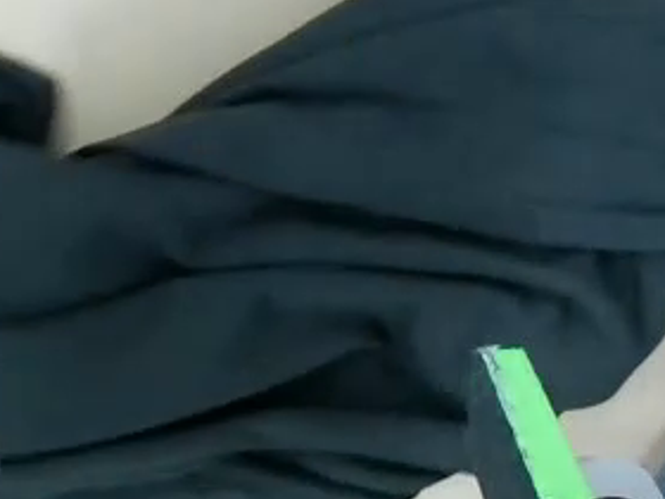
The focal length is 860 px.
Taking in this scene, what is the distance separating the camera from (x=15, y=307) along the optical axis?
20.4 centimetres

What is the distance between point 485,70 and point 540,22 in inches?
0.70

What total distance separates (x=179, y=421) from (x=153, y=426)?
0.033 ft

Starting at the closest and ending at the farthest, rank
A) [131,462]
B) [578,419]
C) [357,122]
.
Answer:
[357,122], [131,462], [578,419]

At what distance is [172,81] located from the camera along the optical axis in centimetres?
24.9

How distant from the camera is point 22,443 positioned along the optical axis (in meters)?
0.210

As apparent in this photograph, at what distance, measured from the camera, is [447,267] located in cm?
20.6

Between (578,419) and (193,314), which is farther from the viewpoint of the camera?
(578,419)

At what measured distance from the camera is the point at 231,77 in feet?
0.694

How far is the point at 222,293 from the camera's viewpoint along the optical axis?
0.689 feet

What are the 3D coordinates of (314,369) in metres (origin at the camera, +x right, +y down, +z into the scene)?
(-0.005, 0.032, 0.230)

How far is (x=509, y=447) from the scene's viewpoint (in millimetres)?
121

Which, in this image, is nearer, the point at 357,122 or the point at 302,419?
the point at 357,122

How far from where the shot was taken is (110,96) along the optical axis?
248 mm

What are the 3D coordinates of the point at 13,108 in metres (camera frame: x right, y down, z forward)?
(-0.092, -0.040, 0.236)

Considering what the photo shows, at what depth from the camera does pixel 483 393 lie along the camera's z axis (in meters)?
0.133

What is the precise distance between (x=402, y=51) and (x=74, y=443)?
0.417ft

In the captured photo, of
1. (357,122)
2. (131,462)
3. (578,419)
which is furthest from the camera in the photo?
(578,419)

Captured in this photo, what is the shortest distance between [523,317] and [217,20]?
0.122 meters

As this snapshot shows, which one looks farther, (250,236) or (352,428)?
(352,428)

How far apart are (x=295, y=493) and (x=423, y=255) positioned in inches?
3.78

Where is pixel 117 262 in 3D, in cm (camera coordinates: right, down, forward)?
(-5.2, 0.4, 20.5)
